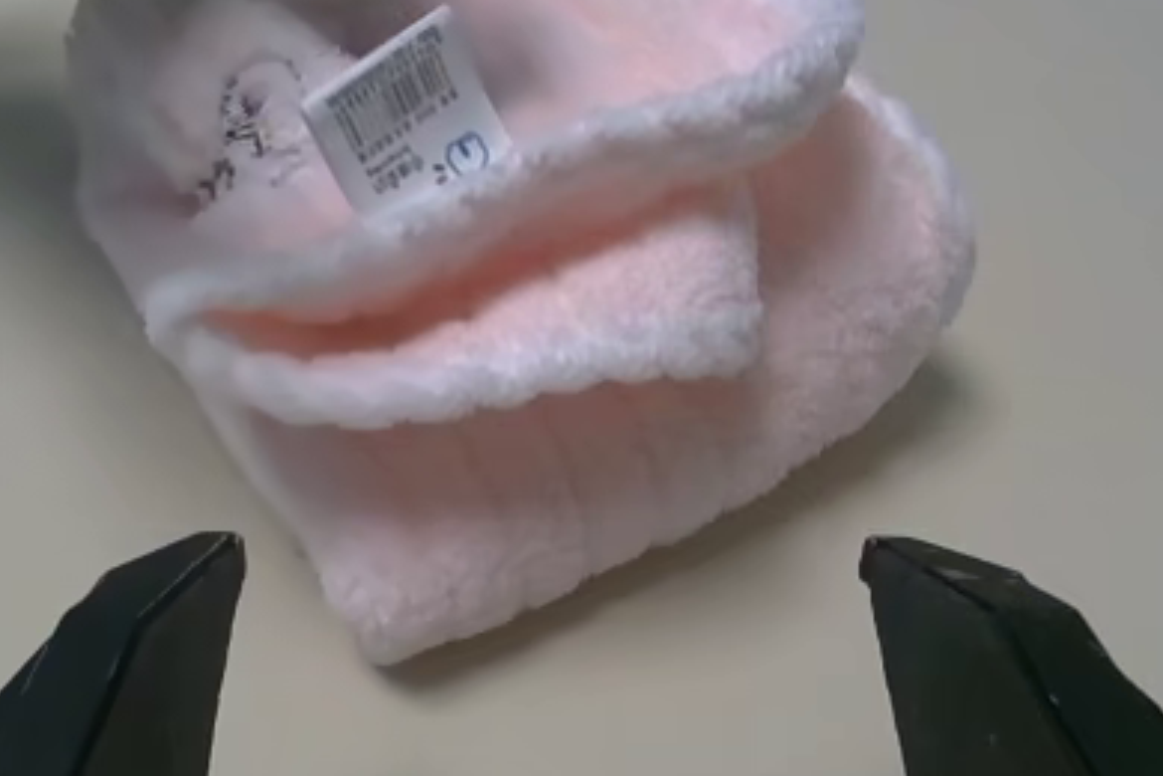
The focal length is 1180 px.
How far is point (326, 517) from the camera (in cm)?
18.4
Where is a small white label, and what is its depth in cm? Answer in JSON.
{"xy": [404, 123], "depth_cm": 16.7}
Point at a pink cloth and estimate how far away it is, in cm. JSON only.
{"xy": [496, 386], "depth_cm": 16.3}
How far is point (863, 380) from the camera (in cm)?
19.7
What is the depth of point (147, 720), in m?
0.093
